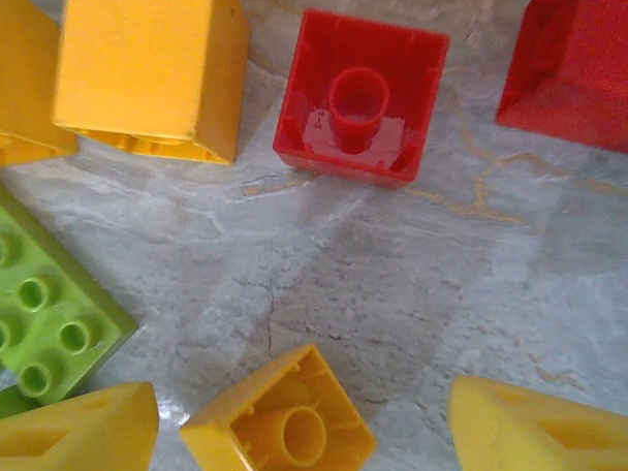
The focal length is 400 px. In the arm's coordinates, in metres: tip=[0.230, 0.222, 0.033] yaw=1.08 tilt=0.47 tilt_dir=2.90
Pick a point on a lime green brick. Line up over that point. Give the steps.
Lime green brick: at (41, 315)
Going straight down, the gripper lands at: (307, 385)
Offset right in the picture ≈ -0.072 m
Offset up in the picture ≈ 0.018 m
Picture right, in the arm's axes = (cos(yaw), sin(yaw)) = (cos(1.08), sin(1.08)) = (0.471, 0.882)
Picture up, in the arm's axes = (-sin(yaw), cos(yaw)) = (-0.882, 0.471)
Move = offset right × picture right + offset up × picture up = -0.072 × (0.471, 0.882) + 0.018 × (-0.882, 0.471) = (-0.050, -0.055) m
Target = tip + move = (0.230, 0.222) + (-0.050, -0.055) = (0.180, 0.167) m
Length of the move = √((-0.050)² + (-0.055)²) = 0.074 m
Lined up to begin with (within 0.02 m)? 0.074 ≥ 0.02, so no
